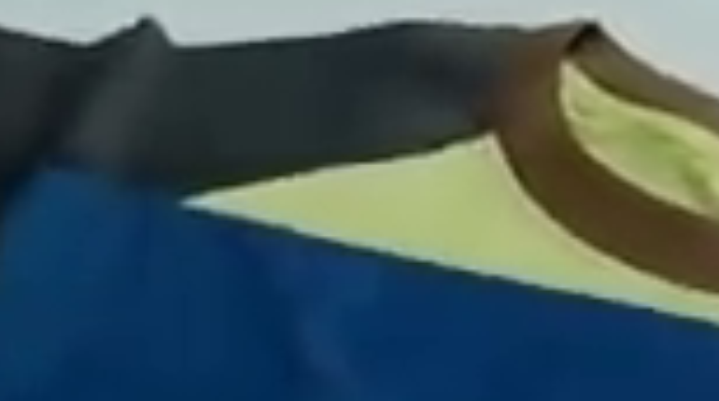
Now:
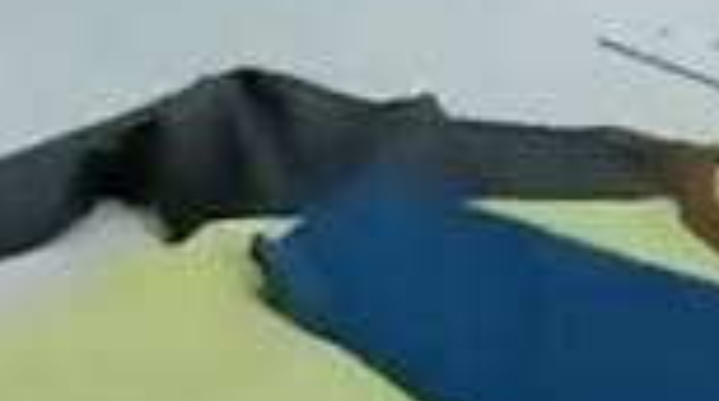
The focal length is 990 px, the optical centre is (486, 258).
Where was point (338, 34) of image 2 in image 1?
out of view
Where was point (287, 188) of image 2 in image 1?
out of view
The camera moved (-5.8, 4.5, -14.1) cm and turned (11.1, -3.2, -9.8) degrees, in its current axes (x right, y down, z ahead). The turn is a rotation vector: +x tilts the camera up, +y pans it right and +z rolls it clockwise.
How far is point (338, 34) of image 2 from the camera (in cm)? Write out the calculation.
Match in image 1: out of view, so can't triangulate
Depth ≈ 56.8 cm
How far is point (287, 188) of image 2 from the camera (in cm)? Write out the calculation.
Match in image 1: out of view, so can't triangulate
Depth ≈ 40.9 cm
